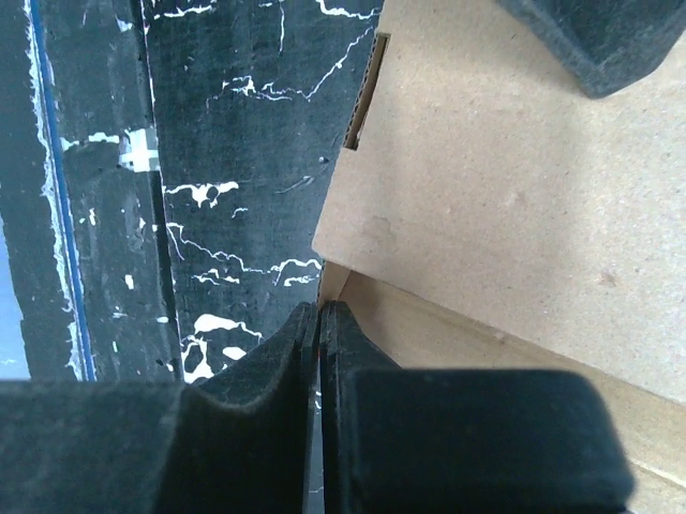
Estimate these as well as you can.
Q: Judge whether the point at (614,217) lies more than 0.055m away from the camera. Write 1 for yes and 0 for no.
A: 1
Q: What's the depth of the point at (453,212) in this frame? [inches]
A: Roughly 4.2in
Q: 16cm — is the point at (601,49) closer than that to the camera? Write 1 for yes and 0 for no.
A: 1
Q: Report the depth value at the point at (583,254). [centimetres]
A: Roughly 9.7cm
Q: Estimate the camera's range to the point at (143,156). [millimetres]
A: Roughly 211mm
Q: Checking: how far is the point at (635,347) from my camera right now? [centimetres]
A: Roughly 9.6cm
